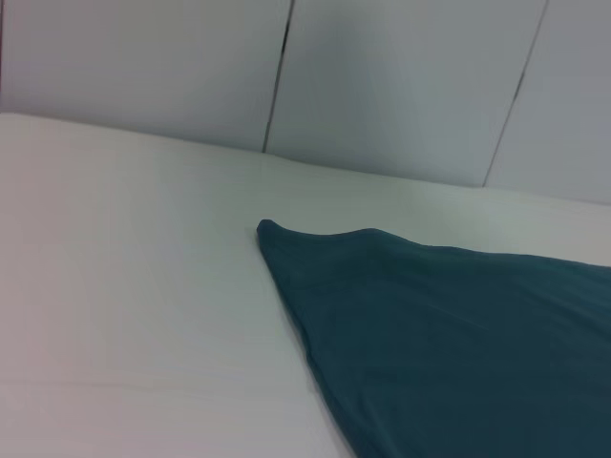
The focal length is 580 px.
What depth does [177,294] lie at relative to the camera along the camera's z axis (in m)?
0.467

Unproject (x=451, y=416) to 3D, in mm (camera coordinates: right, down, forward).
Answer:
(101, 122, 390)

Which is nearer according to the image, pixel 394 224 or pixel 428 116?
pixel 394 224

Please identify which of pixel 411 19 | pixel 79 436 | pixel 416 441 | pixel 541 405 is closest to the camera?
pixel 79 436

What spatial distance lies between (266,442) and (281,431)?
0.045 ft

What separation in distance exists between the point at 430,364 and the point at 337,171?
52.1 cm

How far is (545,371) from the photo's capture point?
1.552 feet

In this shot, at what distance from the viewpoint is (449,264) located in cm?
63.8

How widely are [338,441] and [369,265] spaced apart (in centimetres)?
26.0

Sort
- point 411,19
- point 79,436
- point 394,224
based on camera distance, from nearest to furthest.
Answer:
1. point 79,436
2. point 394,224
3. point 411,19

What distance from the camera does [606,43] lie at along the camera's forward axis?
3.171ft

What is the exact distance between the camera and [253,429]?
1.115 ft

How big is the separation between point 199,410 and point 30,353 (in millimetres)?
112

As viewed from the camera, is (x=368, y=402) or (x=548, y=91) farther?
(x=548, y=91)

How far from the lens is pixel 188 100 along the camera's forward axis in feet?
2.846

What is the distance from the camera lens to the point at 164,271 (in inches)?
19.62

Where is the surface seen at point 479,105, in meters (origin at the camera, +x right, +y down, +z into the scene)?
(0.297, -0.210, 0.962)

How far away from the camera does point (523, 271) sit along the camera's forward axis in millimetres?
672

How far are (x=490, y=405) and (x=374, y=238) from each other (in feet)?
0.865

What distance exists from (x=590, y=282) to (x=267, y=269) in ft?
1.302

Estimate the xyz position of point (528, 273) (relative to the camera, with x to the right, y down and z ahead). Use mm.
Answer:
(262, 46, 669)

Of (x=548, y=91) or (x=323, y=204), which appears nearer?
(x=323, y=204)

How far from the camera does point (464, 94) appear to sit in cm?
94.9
